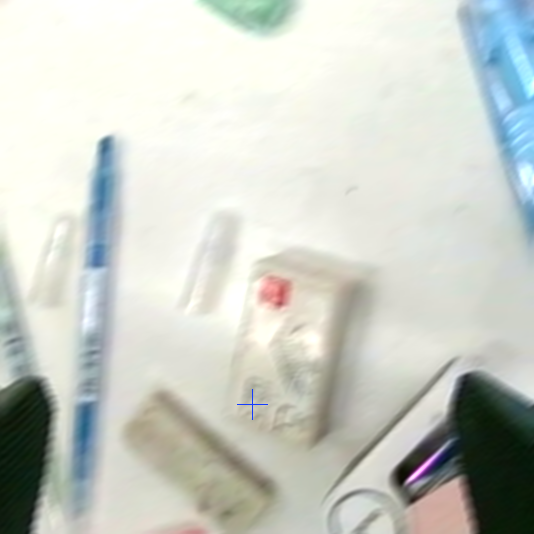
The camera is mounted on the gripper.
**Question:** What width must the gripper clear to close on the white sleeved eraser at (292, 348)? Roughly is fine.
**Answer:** 3 cm

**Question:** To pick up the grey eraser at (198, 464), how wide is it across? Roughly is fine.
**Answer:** 2 cm

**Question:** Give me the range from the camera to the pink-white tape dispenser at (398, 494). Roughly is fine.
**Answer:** 24 cm

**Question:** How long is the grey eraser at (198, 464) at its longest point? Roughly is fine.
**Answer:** 5 cm

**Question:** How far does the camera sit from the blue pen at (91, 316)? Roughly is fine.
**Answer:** 29 cm

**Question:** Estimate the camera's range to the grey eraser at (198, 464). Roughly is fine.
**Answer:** 28 cm

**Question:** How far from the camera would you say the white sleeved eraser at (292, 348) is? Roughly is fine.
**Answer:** 26 cm

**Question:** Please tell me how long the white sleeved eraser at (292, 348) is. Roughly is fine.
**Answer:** 6 cm

